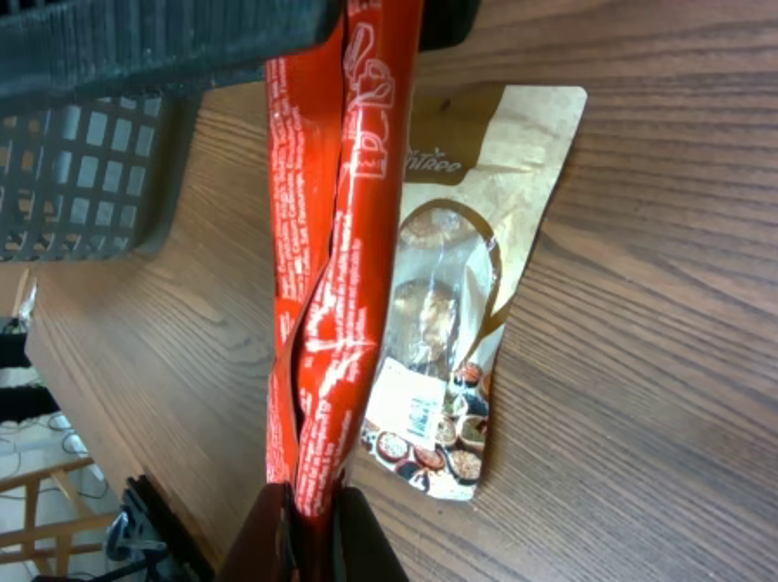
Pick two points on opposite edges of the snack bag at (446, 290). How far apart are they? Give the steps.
Physical span ≈ 22.2 cm
Endpoints: (396, 471), (503, 88)
Span in pixels = √((503 − 396)² + (471 − 88)²) = 398 px
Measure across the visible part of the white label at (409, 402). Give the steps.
Physical span ≈ 3.6 cm
Endpoints: (397, 431), (422, 374)
Span in pixels = √((422 − 397)² + (431 − 374)²) = 62 px
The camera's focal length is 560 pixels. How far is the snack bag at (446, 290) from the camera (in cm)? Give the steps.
Distance from the camera = focal length × physical span ÷ span in pixels = 560 × 22.2 ÷ 398 = 31.2 cm
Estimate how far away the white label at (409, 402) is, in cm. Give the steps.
Distance from the camera = focal length × physical span ÷ span in pixels = 560 × 3.6 ÷ 62 = 32.5 cm
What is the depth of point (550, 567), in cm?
28.3
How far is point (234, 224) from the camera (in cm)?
48.5
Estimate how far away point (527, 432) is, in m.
0.293
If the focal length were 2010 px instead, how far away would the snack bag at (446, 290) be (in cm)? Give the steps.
Distance from the camera = focal length × physical span ÷ span in pixels = 2010 × 22.2 ÷ 398 = 112.1 cm
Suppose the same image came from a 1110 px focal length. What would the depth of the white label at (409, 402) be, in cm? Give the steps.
Distance from the camera = focal length × physical span ÷ span in pixels = 1110 × 3.6 ÷ 62 = 64.5 cm
